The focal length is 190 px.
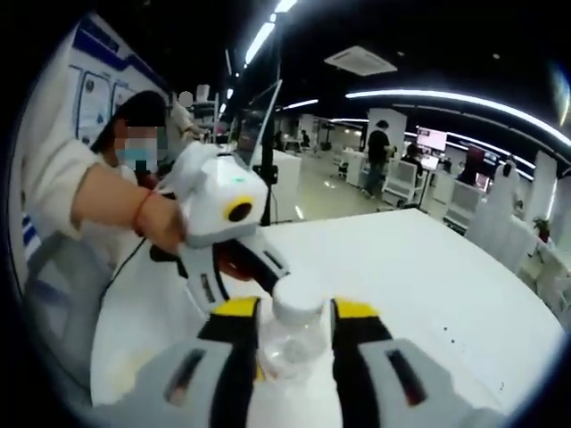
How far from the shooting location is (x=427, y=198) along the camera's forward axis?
394.7cm

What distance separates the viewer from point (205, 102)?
3.40 meters

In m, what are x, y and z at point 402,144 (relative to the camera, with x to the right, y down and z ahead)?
(3.199, -2.159, 4.505)

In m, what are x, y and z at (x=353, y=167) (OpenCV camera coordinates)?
(1.369, -1.147, 3.998)

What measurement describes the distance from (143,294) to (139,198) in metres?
0.20

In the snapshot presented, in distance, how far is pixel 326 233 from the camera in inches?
20.86

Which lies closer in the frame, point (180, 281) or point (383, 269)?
point (180, 281)

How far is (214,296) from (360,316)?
0.360ft

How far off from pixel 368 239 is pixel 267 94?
0.49m

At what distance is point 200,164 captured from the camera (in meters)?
0.14

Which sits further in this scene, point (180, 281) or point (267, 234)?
point (267, 234)

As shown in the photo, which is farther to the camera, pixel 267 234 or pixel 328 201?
pixel 328 201

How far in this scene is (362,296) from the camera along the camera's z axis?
316 millimetres

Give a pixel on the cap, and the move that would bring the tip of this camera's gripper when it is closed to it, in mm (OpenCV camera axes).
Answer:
(297, 298), offset (-9, -10, -30)

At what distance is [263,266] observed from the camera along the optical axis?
0.18 metres

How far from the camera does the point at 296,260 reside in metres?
0.41

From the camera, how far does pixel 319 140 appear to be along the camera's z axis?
5.50m

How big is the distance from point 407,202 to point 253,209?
2.72 metres
